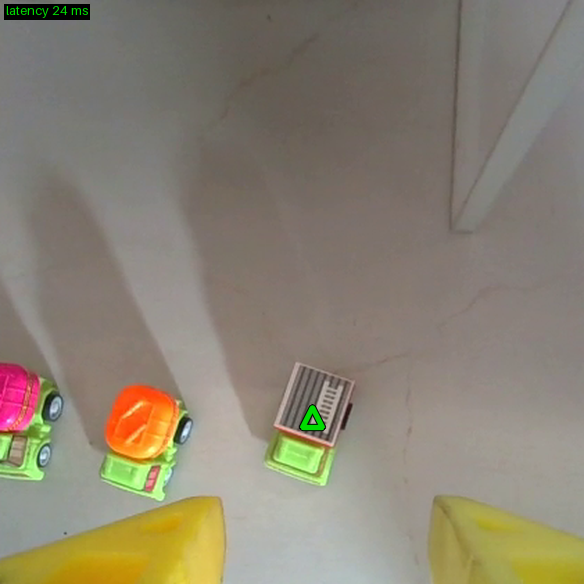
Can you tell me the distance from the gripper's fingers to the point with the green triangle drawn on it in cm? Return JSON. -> {"estimate_cm": 12.9}
